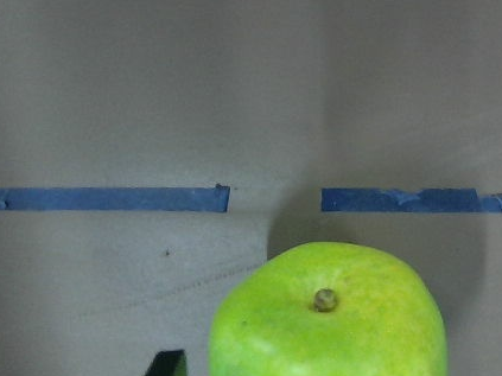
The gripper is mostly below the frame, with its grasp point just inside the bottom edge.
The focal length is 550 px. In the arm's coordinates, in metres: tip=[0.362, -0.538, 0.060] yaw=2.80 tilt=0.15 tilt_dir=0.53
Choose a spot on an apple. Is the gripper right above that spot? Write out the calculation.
Apple: pixel (328, 345)
Spot straight below the gripper: (351, 359)
Gap right in the image ≈ -0.006 m
Gap up in the image ≈ 0.005 m
Image right, in the arm's axes = (cos(yaw), sin(yaw)) = (cos(2.80), sin(2.80)) = (-0.942, 0.335)
Image up, in the arm's axes = (-sin(yaw), cos(yaw)) = (-0.335, -0.942)
Move = gap right · image right + gap up · image up = -0.006 · (-0.942, 0.335) + 0.005 · (-0.335, -0.942) = (0.004, -0.007) m
Target = tip + move = (0.362, -0.538) + (0.004, -0.007) = (0.366, -0.545) m
Distance to move = √(0.004² + (-0.007)²) = 0.008 m
Lined up (within 0.02 m)? 0.008 < 0.02, so yes
